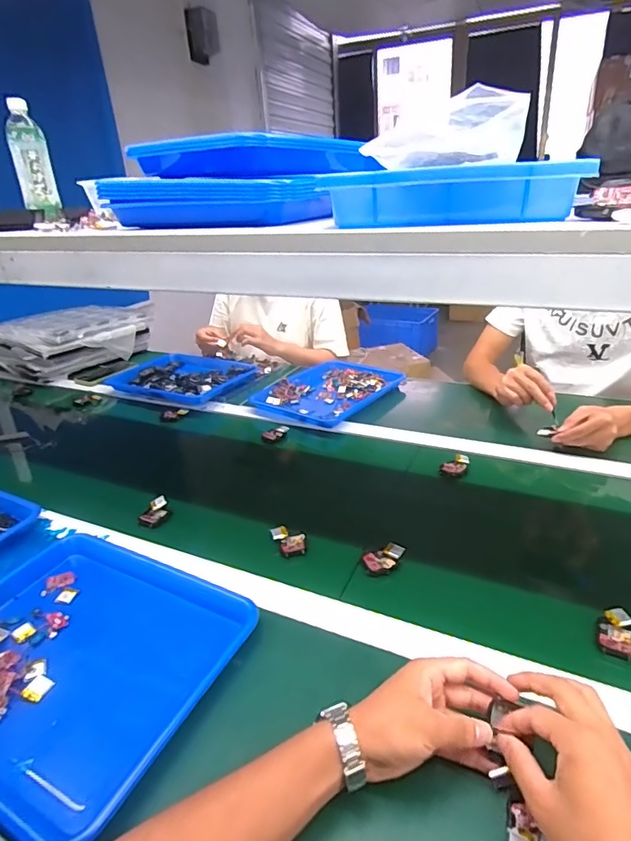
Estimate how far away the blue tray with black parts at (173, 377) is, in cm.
125.3
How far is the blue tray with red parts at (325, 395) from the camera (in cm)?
112.7
